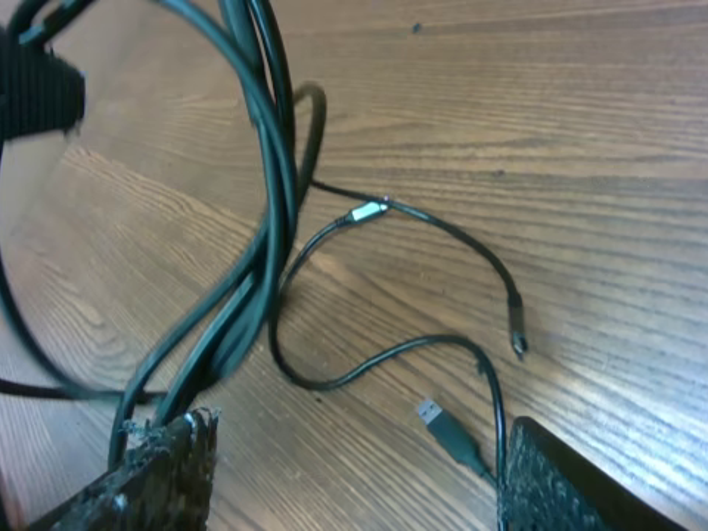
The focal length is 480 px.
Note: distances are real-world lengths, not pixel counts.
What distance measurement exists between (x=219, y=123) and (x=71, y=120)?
44.6 cm

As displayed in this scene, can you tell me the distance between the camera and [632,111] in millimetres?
259

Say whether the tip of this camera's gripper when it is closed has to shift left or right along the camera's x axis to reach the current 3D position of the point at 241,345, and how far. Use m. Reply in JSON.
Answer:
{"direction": "left", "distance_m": 0.033}

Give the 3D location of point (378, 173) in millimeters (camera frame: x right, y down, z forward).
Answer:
(19, -69, 360)

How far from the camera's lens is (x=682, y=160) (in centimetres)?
23.4

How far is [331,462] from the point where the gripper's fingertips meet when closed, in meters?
0.21

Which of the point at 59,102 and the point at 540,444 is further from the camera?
the point at 59,102

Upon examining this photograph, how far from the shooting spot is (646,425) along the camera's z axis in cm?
20.2

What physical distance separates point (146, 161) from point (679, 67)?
0.58 m

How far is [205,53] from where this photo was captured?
650 mm

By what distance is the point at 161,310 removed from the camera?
46.1 centimetres

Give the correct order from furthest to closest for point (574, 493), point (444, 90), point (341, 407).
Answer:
point (444, 90), point (341, 407), point (574, 493)

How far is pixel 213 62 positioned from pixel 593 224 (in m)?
0.54

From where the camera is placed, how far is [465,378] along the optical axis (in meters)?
0.26

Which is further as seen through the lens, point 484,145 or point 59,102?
point 484,145

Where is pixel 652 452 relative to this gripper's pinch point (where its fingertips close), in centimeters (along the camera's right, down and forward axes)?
(12.3, 4.4, 10.2)

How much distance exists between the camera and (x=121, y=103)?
77.0 centimetres

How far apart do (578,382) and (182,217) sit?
0.42 m

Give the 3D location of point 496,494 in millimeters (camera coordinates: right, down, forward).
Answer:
(68, 109, 226)

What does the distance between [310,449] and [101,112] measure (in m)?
0.75

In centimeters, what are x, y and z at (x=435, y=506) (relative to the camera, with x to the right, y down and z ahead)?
(4.2, 12.2, 24.1)

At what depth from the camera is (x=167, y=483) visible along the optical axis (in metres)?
0.07

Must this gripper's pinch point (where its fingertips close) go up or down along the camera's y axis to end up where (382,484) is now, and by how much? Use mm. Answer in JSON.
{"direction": "down", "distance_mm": 86}

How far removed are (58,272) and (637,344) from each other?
0.68 m

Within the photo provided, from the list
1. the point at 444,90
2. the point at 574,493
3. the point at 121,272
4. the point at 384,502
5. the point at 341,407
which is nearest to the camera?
the point at 574,493

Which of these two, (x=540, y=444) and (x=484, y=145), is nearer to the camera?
(x=540, y=444)

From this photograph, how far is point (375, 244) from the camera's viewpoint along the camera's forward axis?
333mm
